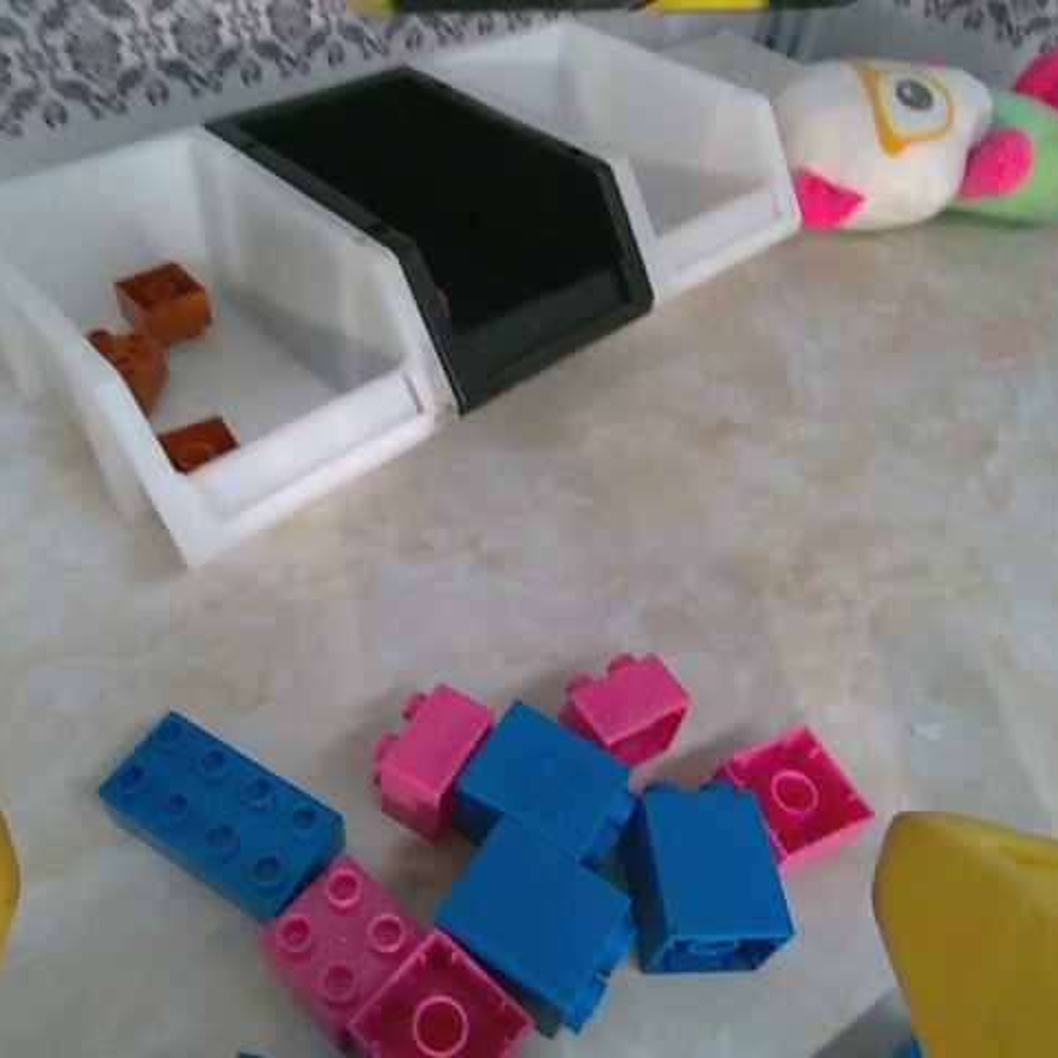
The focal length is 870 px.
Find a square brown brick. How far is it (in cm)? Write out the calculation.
Position in the image: (166, 303)
Edges: (123, 318), (205, 291)
Size in the image = √((205 − 123)² + (318 − 291)²) = 86 px
Actual size ≈ 4.0 cm
Depth = focal length × actual size ÷ size in the image = 870 × 4.0 ÷ 86 = 40.5 cm
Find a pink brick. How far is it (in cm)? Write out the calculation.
Position in the image: (419, 761)
Edges: (397, 817), (453, 688)
Size in the image = √((453 − 397)² + (817 − 688)²) = 141 px
Actual size ≈ 4.1 cm
Depth = focal length × actual size ÷ size in the image = 870 × 4.1 ÷ 141 = 25.3 cm
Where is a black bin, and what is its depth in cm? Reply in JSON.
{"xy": [503, 221], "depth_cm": 43.0}
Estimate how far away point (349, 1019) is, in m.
0.206
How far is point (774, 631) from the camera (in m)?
0.311
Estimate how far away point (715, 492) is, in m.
0.356
